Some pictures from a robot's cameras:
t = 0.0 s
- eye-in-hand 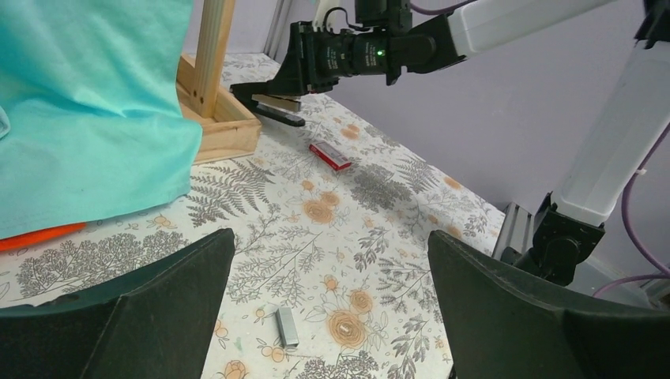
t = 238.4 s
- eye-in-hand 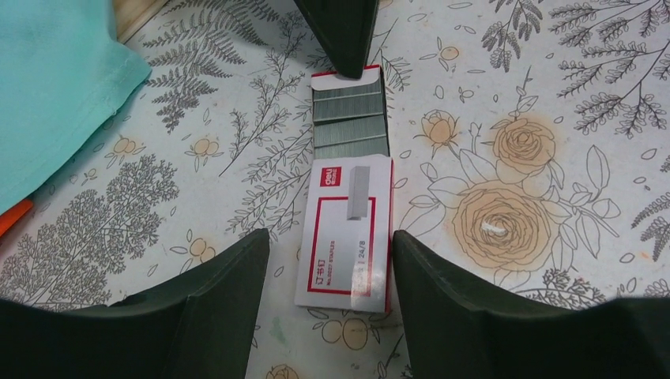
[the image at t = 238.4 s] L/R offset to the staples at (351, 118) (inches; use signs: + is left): -0.4
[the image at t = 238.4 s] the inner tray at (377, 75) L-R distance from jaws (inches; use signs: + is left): -0.9
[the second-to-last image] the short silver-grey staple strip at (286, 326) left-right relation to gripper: left
